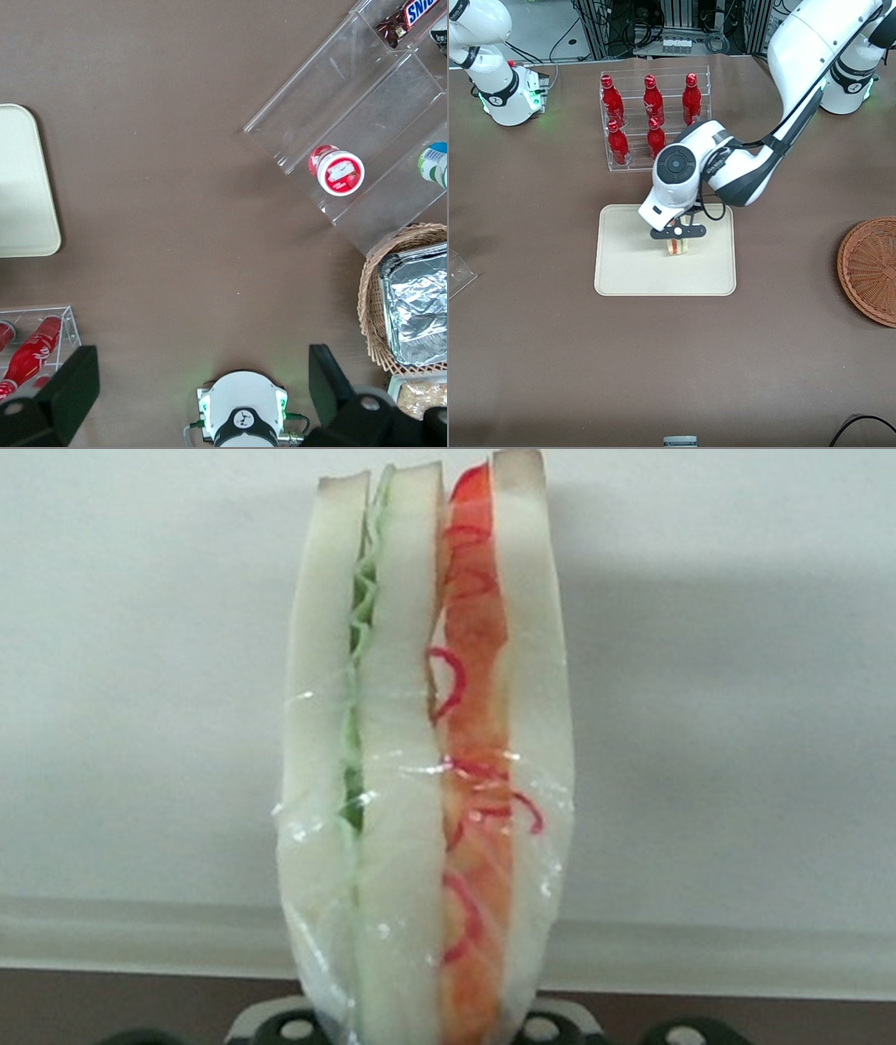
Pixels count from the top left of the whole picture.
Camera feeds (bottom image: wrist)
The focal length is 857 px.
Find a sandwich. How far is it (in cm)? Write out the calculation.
Location: (425, 808)
Edge pixels: (276, 825), (572, 825)
Size in pixels = 572 − 276 = 296 px
Physical size ≈ 4.6 cm
Depth = focal length × physical size ÷ size in pixels = 857 × 4.6 ÷ 296 = 13.3 cm
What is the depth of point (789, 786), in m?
0.25
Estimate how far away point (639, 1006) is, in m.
0.28
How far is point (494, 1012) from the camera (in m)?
0.12
